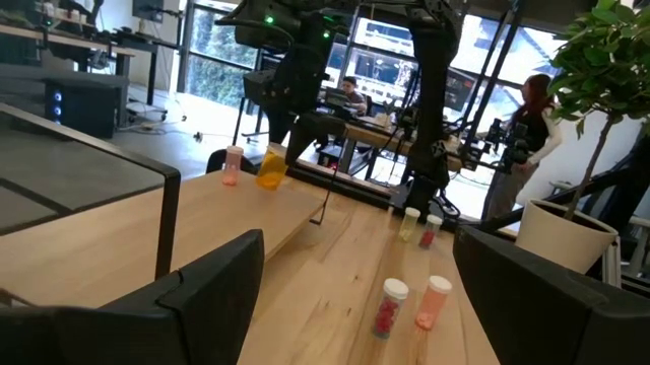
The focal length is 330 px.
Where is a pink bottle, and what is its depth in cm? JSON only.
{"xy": [439, 288], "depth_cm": 38.2}
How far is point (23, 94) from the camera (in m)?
2.69
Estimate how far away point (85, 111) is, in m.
2.92
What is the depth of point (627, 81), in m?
0.47
